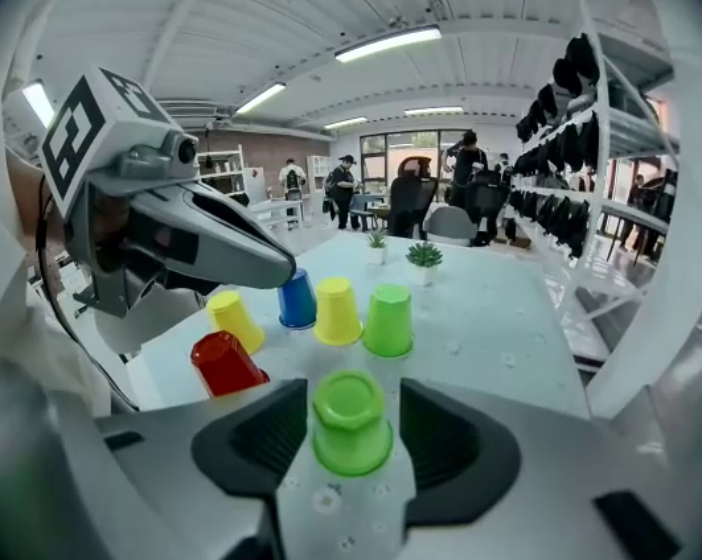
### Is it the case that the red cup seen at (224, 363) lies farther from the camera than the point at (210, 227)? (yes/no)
yes

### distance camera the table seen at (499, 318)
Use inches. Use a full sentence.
The table seen at (499, 318) is at a depth of 11.2 in.

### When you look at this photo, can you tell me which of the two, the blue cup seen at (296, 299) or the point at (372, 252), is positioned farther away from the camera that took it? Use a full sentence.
Of the two, the blue cup seen at (296, 299) and the point at (372, 252), the farther is the point at (372, 252).

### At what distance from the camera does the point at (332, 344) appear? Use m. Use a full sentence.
The point at (332, 344) lies at roughly 0.265 m from the camera.

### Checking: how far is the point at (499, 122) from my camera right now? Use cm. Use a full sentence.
In this image, the depth of the point at (499, 122) is roughly 329.3 cm.

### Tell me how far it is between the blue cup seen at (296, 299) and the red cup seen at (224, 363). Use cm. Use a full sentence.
The distance separating the blue cup seen at (296, 299) and the red cup seen at (224, 363) is roughly 14.6 cm.

